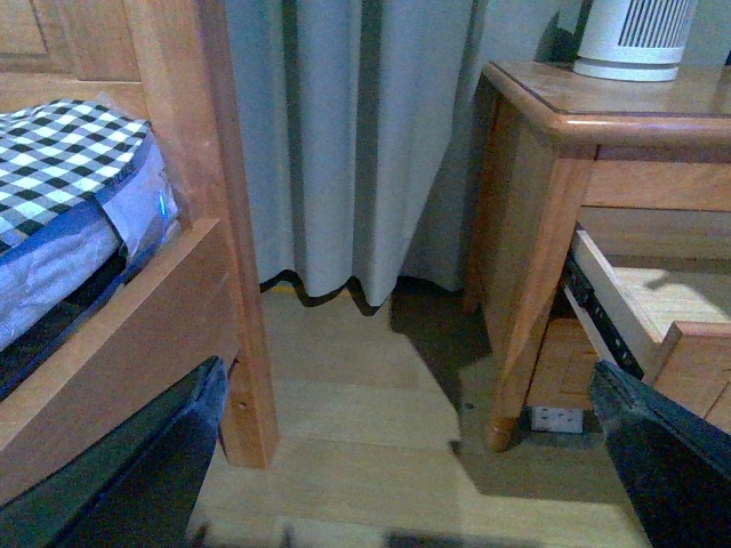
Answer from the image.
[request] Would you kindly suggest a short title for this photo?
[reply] Quiet Bedroom Corner
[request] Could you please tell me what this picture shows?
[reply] It shows a corner of a room with a wooden bed frame on the left, a grey-blue curtain at the back and a wooden desk with a white ribbed cylinder on top on the right.
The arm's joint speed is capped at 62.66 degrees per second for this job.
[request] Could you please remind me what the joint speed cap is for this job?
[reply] The joint speed is capped at 62.66 degrees per second.
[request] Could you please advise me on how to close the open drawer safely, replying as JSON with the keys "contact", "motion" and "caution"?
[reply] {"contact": "the middle of the drawer front", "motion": "push slowly and straight inwards", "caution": "stop if it catches, and keep the fingers clear of the edges"}
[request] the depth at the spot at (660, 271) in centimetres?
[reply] ~49.9 centimetres.
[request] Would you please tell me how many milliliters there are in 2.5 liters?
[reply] There are 2,500 milliliters in 2.5 liters.
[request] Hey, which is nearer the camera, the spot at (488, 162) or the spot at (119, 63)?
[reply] The spot at (119, 63).
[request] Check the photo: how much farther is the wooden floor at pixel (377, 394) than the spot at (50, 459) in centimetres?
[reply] ~54.1 centimetres.
